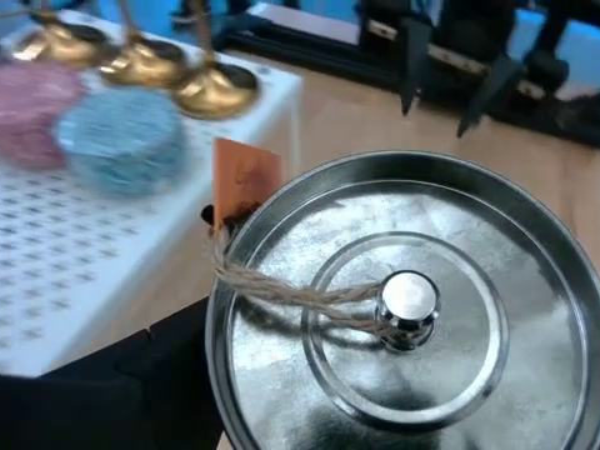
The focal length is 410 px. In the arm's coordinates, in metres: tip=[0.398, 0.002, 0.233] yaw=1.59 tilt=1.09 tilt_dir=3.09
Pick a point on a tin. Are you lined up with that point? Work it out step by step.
Tin: pixel (408, 306)
Spot straight below the gripper: (392, 299)
Offset right in the picture ≈ -0.003 m
Offset up in the picture ≈ -0.019 m
Picture right, in the arm's axes = (cos(yaw), sin(yaw)) = (cos(1.59), sin(1.59)) = (-0.019, 1.000)
Picture up, in the arm's axes = (-sin(yaw), cos(yaw)) = (-1.000, -0.019)
Move = offset right × picture right + offset up × picture up = -0.003 × (-0.019, 1.000) + (-0.019) × (-1.000, -0.019) = (0.019, -0.003) m
Target = tip + move = (0.398, 0.002) + (0.019, -0.003) = (0.417, -0.001) m
Distance to move = √(0.019² + (-0.003)²) = 0.019 m
Lined up (within 0.02 m)? 0.019 < 0.02, so yes
